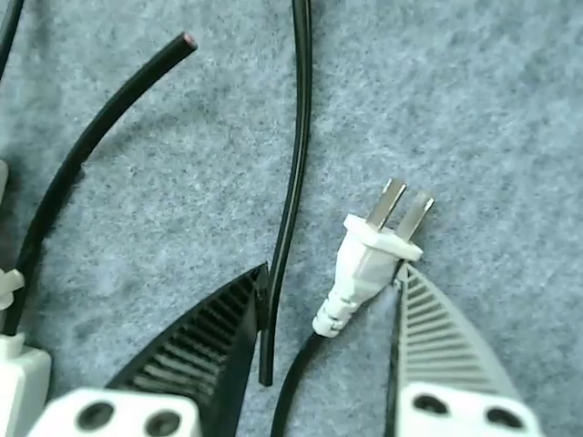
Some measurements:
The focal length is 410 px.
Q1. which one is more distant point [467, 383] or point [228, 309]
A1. point [228, 309]

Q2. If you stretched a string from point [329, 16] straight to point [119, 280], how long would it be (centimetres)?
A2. 10.9

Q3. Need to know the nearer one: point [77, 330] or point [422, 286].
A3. point [422, 286]

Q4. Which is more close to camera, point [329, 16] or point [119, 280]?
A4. point [329, 16]

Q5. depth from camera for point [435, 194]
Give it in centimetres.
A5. 12.5

